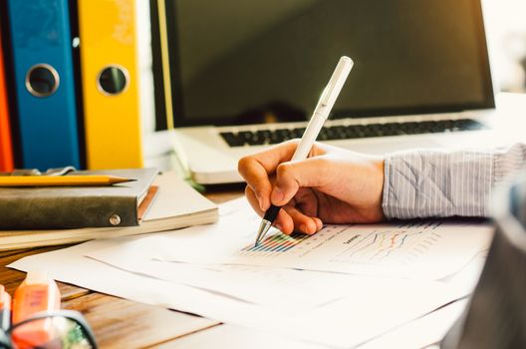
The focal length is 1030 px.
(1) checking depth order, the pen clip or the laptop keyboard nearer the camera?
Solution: The pen clip
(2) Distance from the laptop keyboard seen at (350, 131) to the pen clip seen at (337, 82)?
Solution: About 19.0 centimeters
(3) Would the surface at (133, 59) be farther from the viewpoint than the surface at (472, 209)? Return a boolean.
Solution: True
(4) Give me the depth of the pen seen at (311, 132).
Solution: About 73.0 centimeters
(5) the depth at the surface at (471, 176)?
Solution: About 73.5 centimeters
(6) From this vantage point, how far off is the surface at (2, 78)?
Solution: About 81.8 centimeters
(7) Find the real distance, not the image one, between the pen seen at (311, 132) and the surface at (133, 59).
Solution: About 19.1 centimeters
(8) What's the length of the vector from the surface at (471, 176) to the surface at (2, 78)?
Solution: About 37.5 centimeters
